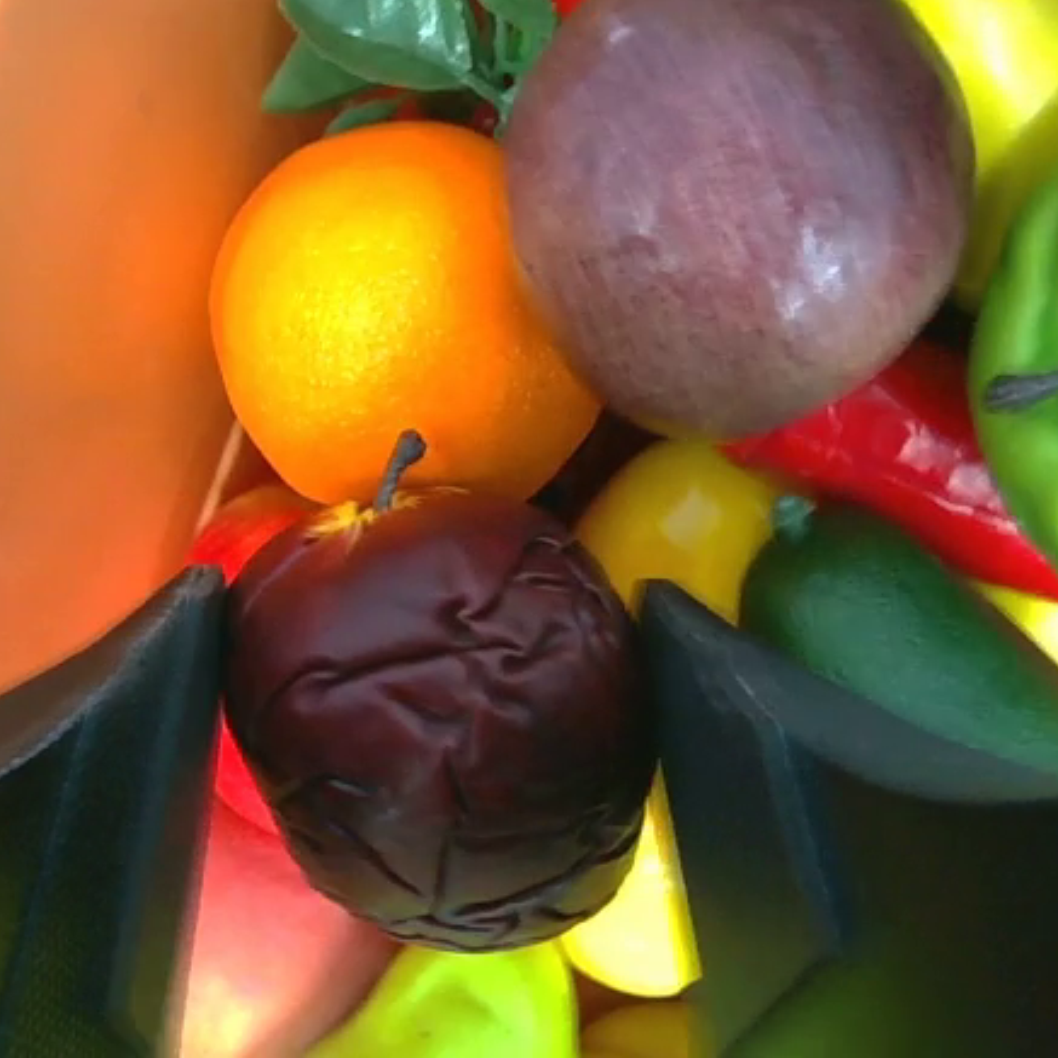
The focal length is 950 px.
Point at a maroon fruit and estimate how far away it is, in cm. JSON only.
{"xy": [734, 175], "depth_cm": 10.4}
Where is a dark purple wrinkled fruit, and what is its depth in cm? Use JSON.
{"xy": [437, 732], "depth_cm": 10.8}
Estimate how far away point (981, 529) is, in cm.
13.9
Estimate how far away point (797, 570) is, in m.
0.14
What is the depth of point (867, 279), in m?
0.10
